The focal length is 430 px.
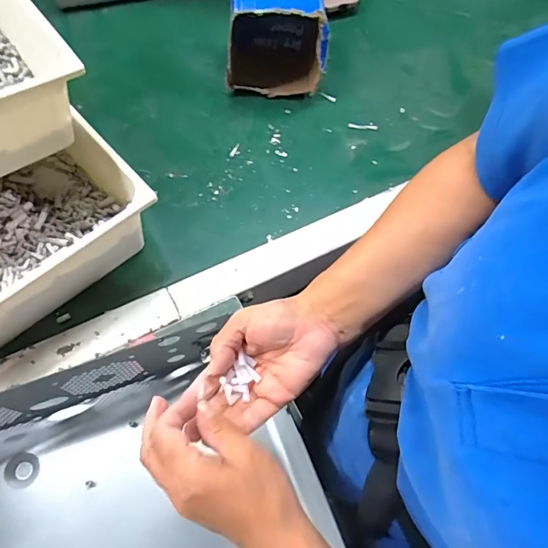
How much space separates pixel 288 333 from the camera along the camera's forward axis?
1.062 ft

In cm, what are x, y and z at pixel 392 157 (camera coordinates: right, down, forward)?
(17.6, -17.4, 65.1)

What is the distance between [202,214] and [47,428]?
12.49 inches

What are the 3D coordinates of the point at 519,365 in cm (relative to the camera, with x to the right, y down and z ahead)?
(10.7, 4.0, 19.1)

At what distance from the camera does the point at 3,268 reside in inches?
18.90

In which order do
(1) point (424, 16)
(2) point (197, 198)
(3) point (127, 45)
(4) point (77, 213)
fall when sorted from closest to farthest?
(4) point (77, 213) → (2) point (197, 198) → (3) point (127, 45) → (1) point (424, 16)

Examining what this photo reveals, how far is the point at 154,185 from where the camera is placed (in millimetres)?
606

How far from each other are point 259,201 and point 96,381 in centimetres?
31.7

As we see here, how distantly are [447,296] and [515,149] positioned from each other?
125 millimetres

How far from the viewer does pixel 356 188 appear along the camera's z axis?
2.072 feet

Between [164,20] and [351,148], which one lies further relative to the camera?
[164,20]

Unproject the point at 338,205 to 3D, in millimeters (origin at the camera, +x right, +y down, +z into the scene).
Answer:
(92, -98, 622)

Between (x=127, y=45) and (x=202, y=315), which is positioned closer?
(x=202, y=315)

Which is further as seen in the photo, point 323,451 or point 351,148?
point 351,148

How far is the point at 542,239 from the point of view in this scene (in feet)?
0.640

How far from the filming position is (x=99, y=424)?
0.456 metres

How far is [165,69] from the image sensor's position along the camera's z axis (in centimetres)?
69.2

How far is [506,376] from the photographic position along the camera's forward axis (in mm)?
195

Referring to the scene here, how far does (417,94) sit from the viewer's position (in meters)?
0.707

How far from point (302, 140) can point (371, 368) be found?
1.336 ft

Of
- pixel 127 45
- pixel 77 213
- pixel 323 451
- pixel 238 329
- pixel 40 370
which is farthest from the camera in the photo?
pixel 127 45

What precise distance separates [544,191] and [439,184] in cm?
12.4

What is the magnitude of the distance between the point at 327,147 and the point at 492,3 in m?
0.481
